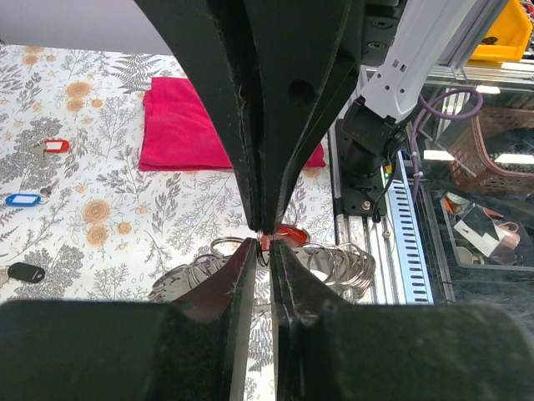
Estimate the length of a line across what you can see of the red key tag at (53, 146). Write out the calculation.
Actual size ≈ 3.8 cm
Edge pixels: (46, 146), (68, 146)
Apparent size = 68 - 46 = 22 px
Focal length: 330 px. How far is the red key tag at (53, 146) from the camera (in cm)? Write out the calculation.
Depth = focal length * actual size / apparent size = 330 * 3.8 / 22 = 57.0 cm
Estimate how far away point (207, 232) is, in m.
0.49
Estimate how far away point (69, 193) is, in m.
0.50
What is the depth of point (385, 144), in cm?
44.5
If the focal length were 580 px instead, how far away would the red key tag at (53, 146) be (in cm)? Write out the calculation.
Depth = focal length * actual size / apparent size = 580 * 3.8 / 22 = 100.2 cm
